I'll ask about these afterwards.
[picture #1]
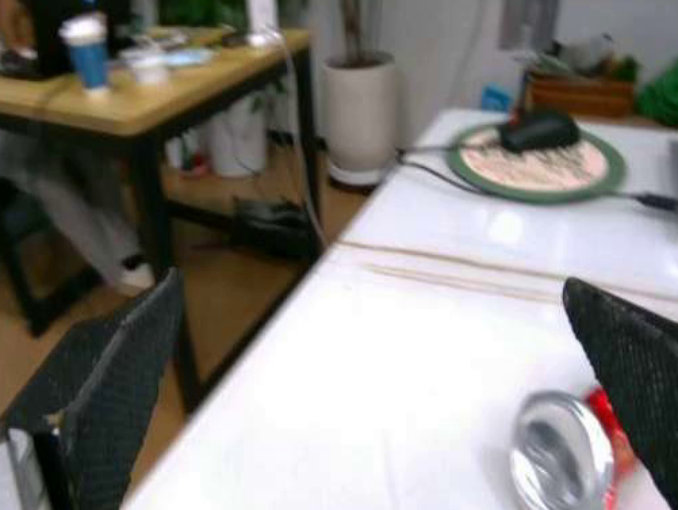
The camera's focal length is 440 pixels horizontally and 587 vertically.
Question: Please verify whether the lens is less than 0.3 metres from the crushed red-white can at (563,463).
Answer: yep

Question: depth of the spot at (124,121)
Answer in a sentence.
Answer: It's 0.94 metres away.

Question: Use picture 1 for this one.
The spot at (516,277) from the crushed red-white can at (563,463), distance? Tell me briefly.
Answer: Close to 0.19 metres.

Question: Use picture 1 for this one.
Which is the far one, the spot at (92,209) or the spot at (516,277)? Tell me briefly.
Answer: Looks like the spot at (92,209).

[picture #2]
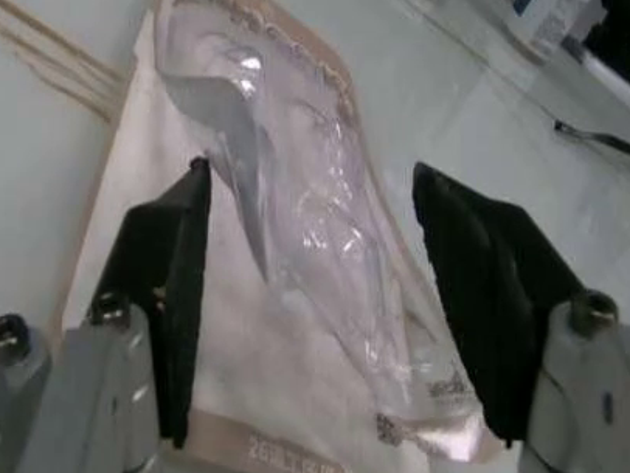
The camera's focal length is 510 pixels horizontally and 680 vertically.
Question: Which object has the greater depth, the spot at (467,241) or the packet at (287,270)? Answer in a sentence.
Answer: The packet at (287,270) is further away.

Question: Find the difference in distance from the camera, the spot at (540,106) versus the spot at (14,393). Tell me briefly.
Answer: Something like 0.36 metres.

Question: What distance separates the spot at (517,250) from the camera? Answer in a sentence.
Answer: I'd say 0.11 metres.

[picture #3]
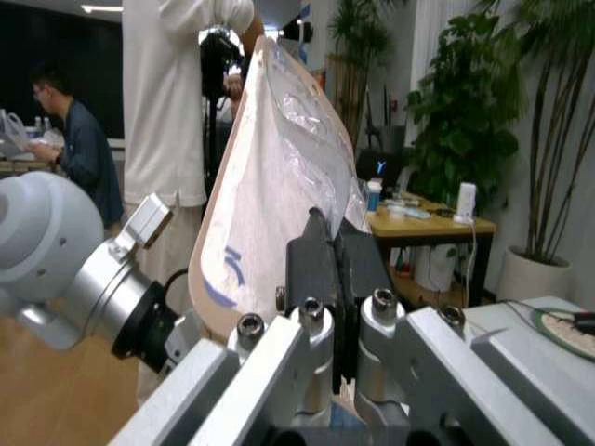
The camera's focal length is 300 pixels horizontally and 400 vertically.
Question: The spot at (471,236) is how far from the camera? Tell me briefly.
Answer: Roughly 1.60 metres.

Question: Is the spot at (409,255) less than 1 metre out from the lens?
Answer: nope

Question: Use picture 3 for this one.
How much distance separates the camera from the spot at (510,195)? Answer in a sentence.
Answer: The spot at (510,195) sits about 2.58 metres away.

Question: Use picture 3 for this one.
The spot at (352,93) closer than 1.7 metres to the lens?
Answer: nope

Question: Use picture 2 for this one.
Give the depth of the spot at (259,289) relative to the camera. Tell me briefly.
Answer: Looks like 0.15 metres.

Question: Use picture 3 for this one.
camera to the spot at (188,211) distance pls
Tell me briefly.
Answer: Approximately 1.06 metres.

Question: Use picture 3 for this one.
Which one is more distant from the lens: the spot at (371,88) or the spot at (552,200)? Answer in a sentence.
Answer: The spot at (371,88) is farther.

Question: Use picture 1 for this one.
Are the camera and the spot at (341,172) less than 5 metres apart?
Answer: yep

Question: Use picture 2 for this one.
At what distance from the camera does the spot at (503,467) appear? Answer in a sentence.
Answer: It's roughly 0.17 metres from the lens.

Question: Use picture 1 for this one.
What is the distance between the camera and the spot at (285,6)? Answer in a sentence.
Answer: I'd estimate 2.60 metres.

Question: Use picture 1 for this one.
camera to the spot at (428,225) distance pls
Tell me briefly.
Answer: Approximately 0.50 metres.

